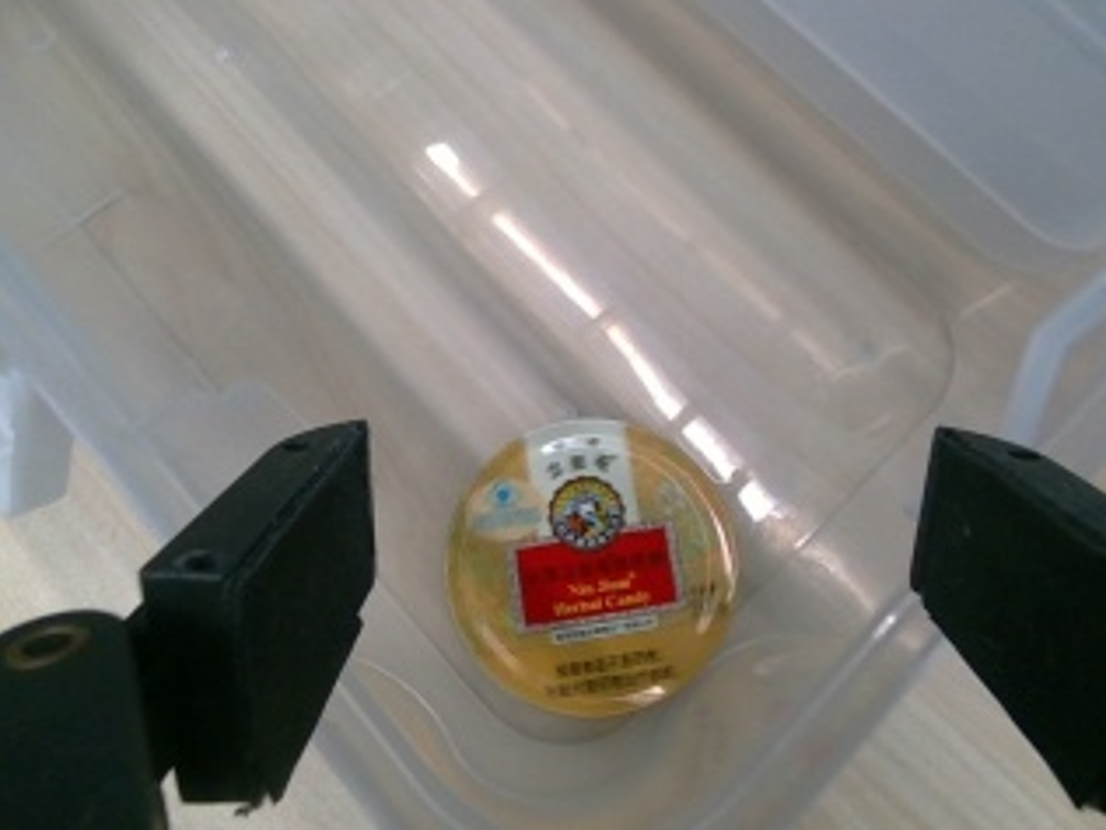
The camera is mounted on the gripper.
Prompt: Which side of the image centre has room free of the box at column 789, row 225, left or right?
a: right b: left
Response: b

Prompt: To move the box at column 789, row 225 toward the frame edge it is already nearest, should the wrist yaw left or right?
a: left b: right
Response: a

